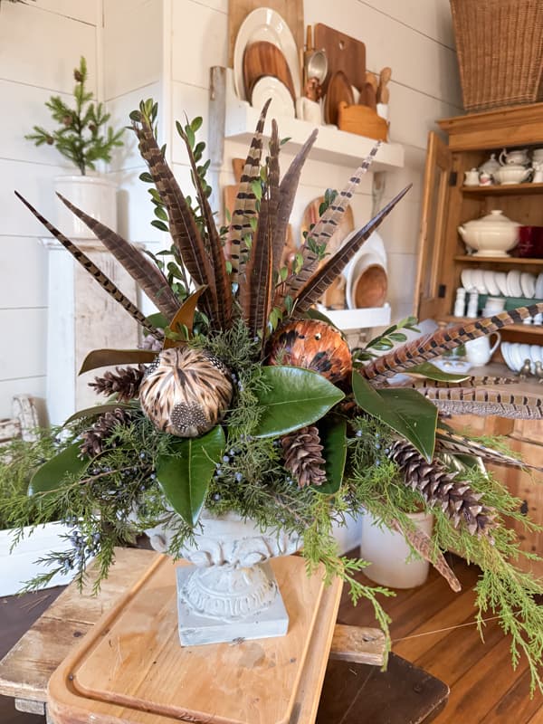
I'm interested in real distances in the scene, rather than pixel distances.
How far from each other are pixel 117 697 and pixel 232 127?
5.08 ft

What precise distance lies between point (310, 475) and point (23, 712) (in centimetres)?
83

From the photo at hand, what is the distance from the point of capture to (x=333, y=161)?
85.2 inches

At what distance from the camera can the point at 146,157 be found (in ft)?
1.96

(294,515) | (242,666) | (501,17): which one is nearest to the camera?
(294,515)

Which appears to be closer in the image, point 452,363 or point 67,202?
point 67,202

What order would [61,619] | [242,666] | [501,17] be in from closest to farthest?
1. [242,666]
2. [61,619]
3. [501,17]

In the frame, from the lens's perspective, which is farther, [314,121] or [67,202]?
[314,121]

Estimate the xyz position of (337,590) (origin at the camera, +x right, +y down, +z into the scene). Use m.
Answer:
(0.11, 0.38, 0.94)

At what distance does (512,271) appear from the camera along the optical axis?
96.2 inches

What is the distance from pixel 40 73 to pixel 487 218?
1.81m

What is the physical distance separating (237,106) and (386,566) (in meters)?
1.69

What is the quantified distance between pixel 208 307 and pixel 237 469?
20 centimetres

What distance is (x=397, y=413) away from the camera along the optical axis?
1.84 ft

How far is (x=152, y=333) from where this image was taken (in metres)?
0.71

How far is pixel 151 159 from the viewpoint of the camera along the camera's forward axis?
594 millimetres

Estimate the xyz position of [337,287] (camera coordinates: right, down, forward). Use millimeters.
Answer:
(252, -287, 2164)

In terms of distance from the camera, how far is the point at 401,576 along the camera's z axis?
2121 millimetres

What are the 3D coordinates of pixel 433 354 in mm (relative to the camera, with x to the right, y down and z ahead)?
(179, -9, 622)

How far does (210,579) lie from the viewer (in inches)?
31.6

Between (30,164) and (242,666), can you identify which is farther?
(30,164)

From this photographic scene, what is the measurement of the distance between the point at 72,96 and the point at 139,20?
322 millimetres

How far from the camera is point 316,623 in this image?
33.4 inches
